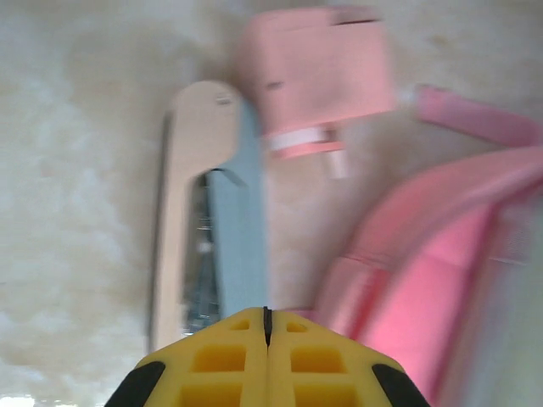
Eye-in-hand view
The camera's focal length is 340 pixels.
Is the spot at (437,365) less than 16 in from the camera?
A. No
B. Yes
B
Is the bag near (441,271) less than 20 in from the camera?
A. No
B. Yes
B
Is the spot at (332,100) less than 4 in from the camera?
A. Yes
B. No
B
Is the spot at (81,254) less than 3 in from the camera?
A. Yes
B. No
B
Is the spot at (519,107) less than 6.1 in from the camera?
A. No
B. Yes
A
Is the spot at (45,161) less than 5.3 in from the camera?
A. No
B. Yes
A
